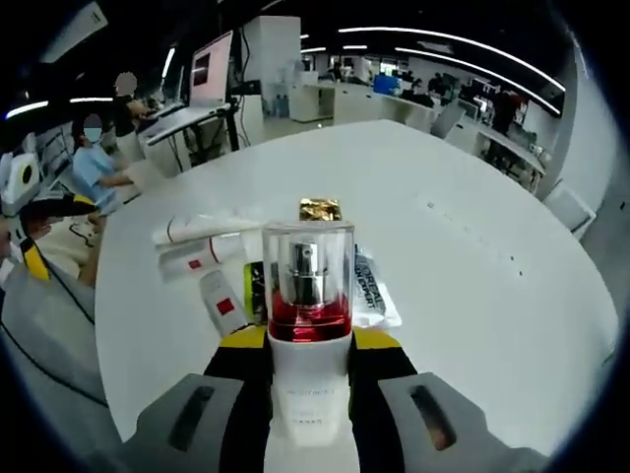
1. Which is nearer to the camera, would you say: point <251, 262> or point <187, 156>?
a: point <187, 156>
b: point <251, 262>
b
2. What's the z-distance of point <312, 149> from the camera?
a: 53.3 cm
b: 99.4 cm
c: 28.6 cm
a
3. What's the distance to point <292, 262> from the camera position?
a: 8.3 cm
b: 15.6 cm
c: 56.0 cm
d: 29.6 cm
a
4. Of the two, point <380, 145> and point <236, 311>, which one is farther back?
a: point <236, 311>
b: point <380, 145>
b
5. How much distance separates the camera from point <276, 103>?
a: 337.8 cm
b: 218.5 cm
a
